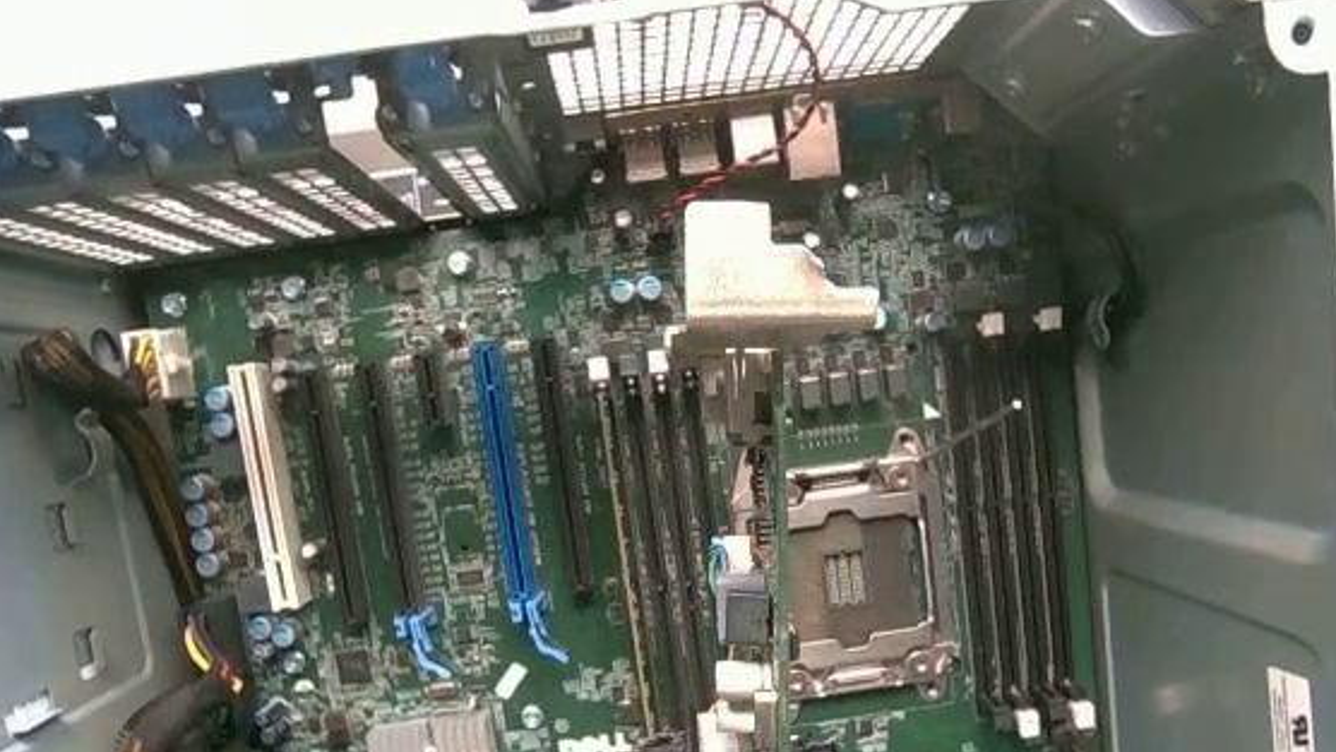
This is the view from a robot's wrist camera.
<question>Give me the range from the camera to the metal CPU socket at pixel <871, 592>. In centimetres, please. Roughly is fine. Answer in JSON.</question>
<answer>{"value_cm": 35}</answer>
